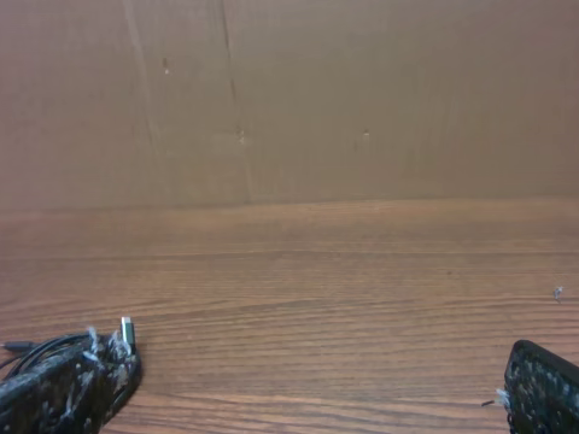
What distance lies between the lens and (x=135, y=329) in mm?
400

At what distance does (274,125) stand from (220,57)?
124mm

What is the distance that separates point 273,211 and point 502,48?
1.303 ft

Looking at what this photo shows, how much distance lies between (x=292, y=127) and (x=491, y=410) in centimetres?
45.0

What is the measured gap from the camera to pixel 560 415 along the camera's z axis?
72mm

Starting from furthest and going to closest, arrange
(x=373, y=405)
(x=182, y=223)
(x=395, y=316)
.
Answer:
(x=182, y=223), (x=395, y=316), (x=373, y=405)

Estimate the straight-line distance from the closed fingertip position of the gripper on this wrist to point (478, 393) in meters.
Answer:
0.252

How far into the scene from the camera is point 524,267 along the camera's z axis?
0.415 metres

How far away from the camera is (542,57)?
49.8 centimetres

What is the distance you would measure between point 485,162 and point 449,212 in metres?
0.103

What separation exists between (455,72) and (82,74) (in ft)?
1.812

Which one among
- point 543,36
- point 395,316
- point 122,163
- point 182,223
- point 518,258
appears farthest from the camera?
point 122,163

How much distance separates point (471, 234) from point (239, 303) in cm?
30.5

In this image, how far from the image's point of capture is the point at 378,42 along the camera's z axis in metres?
0.527

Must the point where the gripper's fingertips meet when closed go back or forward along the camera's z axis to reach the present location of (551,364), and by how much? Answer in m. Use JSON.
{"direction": "back", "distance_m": 0.019}

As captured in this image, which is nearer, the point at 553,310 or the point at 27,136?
the point at 553,310

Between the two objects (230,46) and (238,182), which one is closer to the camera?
(230,46)

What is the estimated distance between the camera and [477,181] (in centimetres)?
58.5

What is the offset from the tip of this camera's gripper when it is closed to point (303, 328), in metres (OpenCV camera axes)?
(0.007, 0.072, 0.278)

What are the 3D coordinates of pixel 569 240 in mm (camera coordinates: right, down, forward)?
(342, 29, 450)

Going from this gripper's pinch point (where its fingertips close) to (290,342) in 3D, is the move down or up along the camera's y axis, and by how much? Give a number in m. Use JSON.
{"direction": "down", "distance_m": 0.080}

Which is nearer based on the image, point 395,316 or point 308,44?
point 395,316

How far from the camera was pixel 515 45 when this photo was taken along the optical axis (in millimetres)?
498

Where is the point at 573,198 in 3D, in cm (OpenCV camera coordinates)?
(42.4, -2.8, 55.0)

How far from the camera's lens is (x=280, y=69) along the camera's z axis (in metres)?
0.564

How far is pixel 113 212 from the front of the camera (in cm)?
68.5

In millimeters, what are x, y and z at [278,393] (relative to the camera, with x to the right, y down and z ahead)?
(-9, 139, 309)
